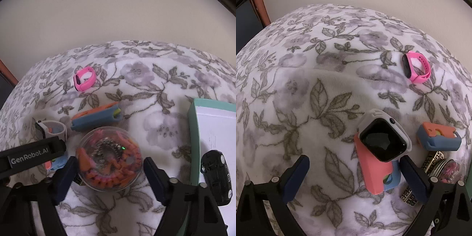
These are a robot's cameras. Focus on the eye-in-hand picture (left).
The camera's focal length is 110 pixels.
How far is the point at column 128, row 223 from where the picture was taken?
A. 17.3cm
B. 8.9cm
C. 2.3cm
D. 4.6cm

B.

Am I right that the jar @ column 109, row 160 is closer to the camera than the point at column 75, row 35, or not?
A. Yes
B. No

A.

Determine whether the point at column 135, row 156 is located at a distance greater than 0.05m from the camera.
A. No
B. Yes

B.

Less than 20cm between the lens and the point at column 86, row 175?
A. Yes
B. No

A.

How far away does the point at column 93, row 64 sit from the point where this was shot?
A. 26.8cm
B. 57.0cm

A.

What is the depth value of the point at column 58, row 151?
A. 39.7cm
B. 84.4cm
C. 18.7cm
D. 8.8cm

D.

